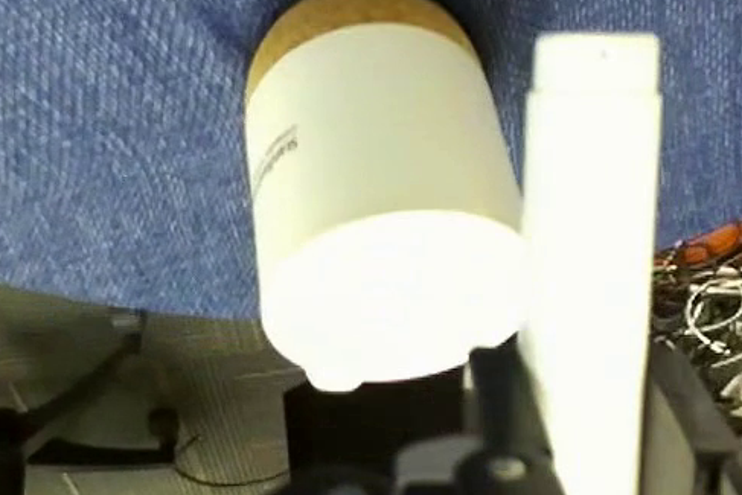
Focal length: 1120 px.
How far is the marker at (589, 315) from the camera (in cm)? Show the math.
Actual span: about 1.6 cm
Edges: (525, 313), (648, 317)
Span in pixels = sqrt((648 - 525)^2 + (317 - 313)^2) = 123 px
Depth = focal length * actual span / span in pixels = 1120 * 1.6 / 123 = 14.6 cm
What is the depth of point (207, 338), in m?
1.869
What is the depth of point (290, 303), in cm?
33.1
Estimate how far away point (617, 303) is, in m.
0.147
